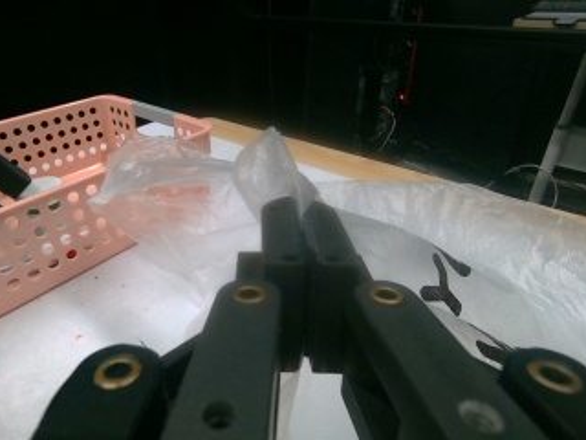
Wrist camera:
Point (x=517, y=418) has a depth from the camera of five centimetres.
Along the optical axis, point (x=444, y=143) is offset behind point (x=0, y=274) by one hundred fifty-seven centimetres.
Of point (x=528, y=193) and point (x=114, y=83), nearest the camera position is point (x=114, y=83).
